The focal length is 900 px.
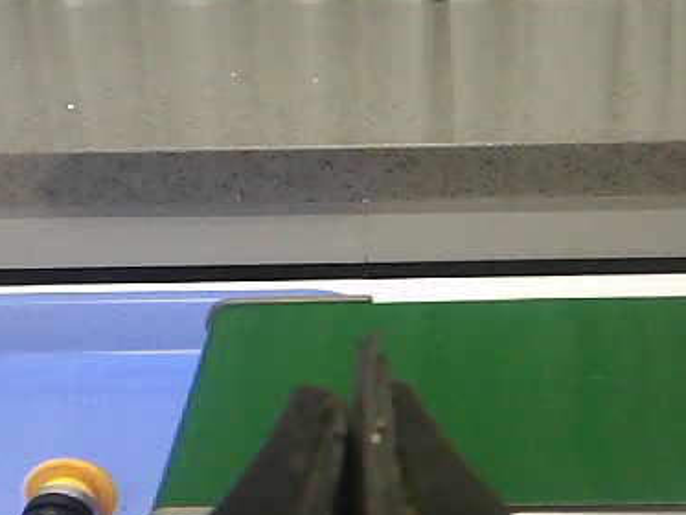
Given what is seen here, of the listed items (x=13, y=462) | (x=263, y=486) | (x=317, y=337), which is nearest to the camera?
(x=263, y=486)

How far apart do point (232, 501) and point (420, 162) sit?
0.509 meters

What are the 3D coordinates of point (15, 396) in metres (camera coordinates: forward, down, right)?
(0.492, 0.075, -0.176)

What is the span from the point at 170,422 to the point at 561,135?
312 mm

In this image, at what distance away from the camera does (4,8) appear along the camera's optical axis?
3.609ft

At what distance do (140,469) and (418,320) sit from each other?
14.9cm

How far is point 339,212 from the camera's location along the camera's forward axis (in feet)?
1.986

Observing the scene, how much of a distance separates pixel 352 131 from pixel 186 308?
17.5 centimetres

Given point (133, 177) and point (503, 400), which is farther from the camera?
point (133, 177)

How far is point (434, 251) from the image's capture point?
0.618m

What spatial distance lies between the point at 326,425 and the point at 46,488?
0.302 m

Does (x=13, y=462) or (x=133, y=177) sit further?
(x=133, y=177)

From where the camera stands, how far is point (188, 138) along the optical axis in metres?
0.607

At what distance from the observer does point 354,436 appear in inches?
4.16

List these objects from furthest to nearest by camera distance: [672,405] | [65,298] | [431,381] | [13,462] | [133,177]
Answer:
[133,177]
[65,298]
[13,462]
[431,381]
[672,405]

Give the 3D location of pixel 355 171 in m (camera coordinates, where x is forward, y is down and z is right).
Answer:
(0.588, -0.056, 0.008)

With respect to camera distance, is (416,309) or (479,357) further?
(416,309)

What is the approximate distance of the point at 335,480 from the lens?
0.314 feet

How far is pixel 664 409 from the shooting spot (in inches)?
13.72

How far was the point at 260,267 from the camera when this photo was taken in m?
0.626

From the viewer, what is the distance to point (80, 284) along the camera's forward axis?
0.628 m

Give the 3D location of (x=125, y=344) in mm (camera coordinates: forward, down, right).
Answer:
(527, 51, -126)

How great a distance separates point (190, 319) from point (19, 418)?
4.16 inches
